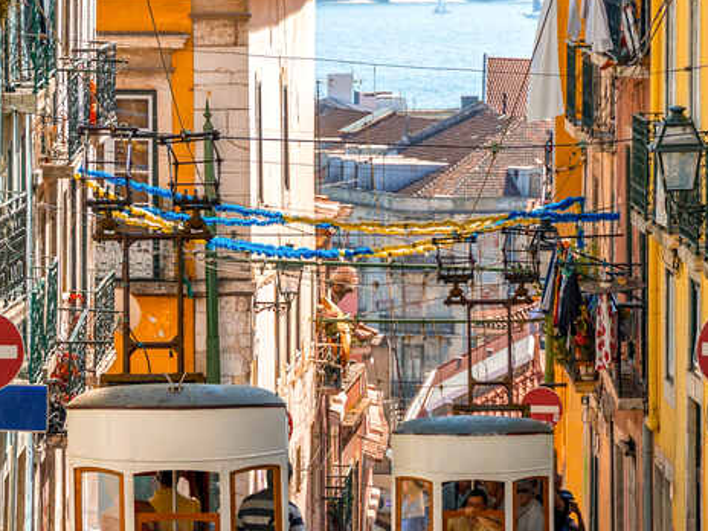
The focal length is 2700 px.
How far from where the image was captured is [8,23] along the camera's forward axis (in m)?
27.1

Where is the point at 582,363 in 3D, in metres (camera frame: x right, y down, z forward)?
(2.93, 1.26, 34.79)

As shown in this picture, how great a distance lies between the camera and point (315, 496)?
171ft

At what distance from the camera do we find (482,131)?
77306 mm

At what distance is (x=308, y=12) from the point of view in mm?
51525

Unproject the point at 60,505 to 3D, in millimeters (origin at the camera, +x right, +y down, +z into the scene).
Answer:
(-3746, 3065, 34411)

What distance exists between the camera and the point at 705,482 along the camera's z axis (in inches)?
1010

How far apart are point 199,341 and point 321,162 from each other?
38.1 m

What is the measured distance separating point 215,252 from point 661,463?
6.16m

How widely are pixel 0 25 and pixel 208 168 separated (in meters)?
3.89

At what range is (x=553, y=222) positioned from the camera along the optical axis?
3358cm

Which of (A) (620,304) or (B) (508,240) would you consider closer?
(A) (620,304)

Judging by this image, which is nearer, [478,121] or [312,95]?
[312,95]

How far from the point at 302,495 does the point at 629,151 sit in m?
17.6

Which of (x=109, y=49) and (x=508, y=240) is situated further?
(x=508, y=240)

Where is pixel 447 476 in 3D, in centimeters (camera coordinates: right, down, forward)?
(81, 183, 2346)

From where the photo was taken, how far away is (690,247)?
80.5ft

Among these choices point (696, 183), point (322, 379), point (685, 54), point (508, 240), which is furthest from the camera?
point (508, 240)

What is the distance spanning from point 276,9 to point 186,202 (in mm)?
23396

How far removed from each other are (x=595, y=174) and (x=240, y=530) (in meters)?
22.6

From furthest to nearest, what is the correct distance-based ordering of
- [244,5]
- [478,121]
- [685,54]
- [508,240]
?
[478,121] → [508,240] → [244,5] → [685,54]

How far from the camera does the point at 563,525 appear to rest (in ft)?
78.8

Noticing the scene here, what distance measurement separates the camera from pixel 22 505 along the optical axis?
29994 mm
